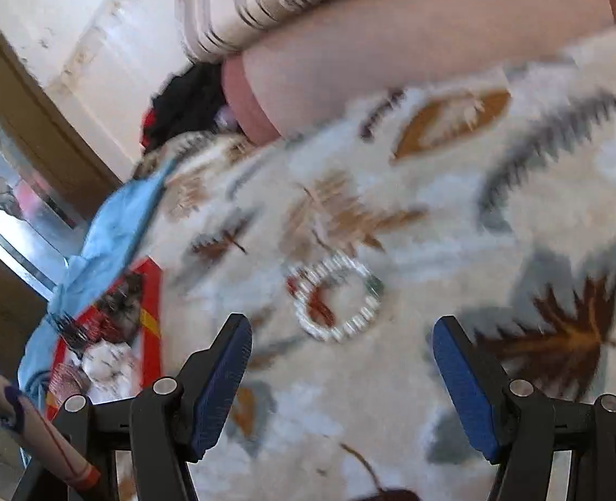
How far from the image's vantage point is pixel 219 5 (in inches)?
17.10

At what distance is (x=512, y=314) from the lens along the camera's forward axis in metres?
0.176

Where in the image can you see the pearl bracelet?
[339, 306]

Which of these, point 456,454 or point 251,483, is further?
point 251,483

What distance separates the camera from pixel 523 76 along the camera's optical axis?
30.7 cm

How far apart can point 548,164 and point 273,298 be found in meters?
0.272

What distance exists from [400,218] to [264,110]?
40.9 cm

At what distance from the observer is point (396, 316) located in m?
0.226

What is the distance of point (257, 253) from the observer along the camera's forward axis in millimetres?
362

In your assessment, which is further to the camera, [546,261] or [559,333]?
[546,261]

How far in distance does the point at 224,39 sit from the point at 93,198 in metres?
1.011

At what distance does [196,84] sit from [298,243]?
24.11 inches

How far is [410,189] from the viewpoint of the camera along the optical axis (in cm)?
29.2

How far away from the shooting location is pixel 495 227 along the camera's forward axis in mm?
219

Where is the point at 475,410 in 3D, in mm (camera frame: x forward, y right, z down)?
(72, 43, 43)

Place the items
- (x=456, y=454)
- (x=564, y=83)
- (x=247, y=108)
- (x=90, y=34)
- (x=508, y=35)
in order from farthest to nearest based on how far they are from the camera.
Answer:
(x=90, y=34), (x=247, y=108), (x=508, y=35), (x=564, y=83), (x=456, y=454)

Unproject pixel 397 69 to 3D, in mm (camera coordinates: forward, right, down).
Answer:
(439, 131, -275)

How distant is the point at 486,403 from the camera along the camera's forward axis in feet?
0.221
